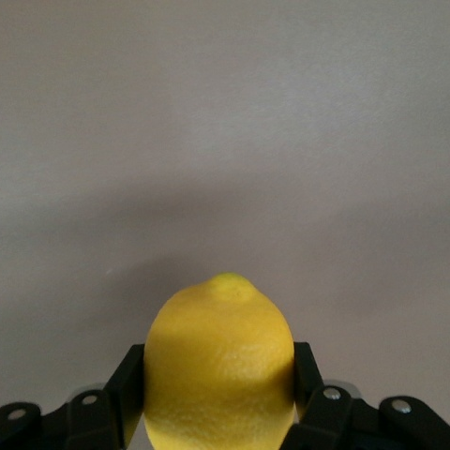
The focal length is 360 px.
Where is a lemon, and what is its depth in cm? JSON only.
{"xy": [219, 347], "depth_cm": 13.7}
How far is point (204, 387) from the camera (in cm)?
13.2
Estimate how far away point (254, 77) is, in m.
0.258
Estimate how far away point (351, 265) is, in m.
0.289
